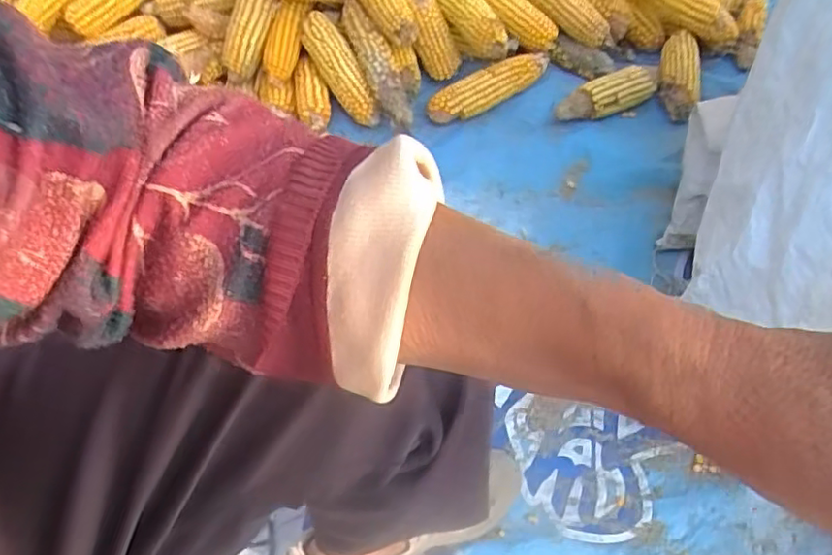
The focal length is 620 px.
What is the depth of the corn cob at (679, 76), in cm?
81.7
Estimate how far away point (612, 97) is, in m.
0.789
